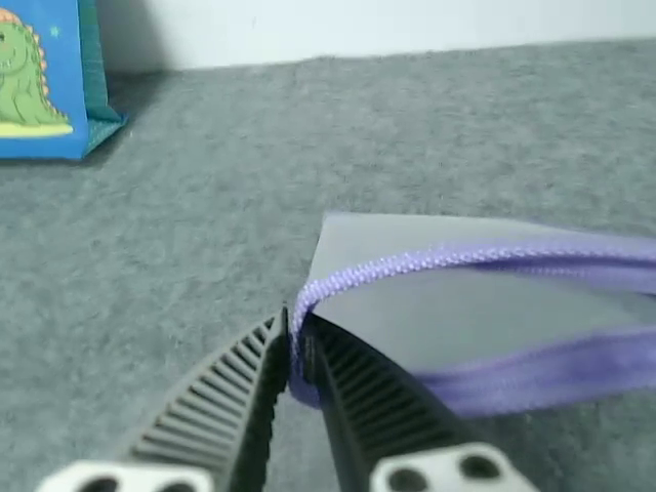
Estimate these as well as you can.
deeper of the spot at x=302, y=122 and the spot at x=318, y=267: The spot at x=302, y=122
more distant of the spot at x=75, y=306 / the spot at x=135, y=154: The spot at x=135, y=154
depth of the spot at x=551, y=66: 14 inches
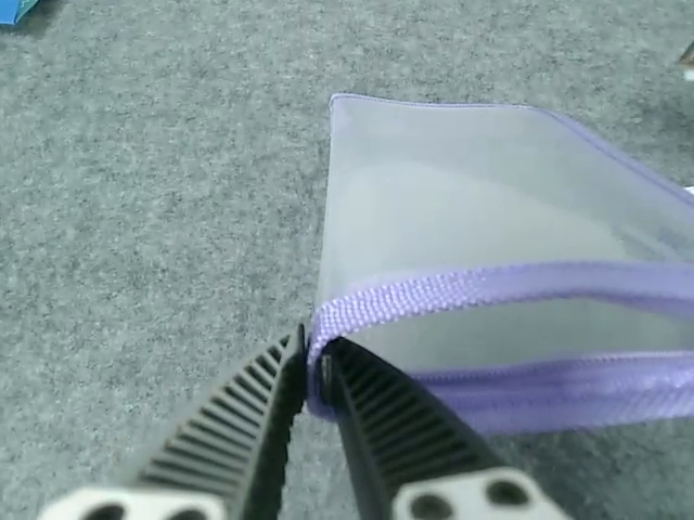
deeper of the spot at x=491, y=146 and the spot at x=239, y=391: The spot at x=491, y=146
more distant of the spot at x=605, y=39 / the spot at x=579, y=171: The spot at x=605, y=39
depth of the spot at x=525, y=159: 9 inches
